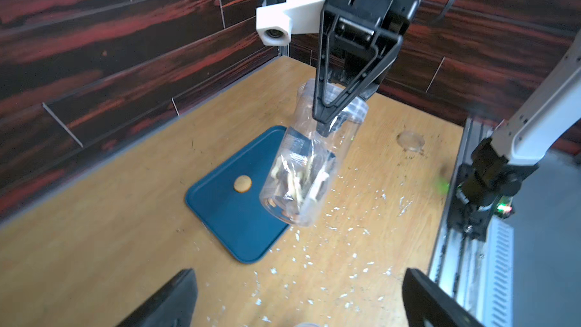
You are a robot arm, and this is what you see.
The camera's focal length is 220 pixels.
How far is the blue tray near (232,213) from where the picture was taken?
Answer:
approx. 44.5 centimeters
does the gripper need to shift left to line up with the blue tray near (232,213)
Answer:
yes
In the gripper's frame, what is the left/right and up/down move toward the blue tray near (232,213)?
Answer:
13.2 centimeters to the left, 20.7 centimeters down
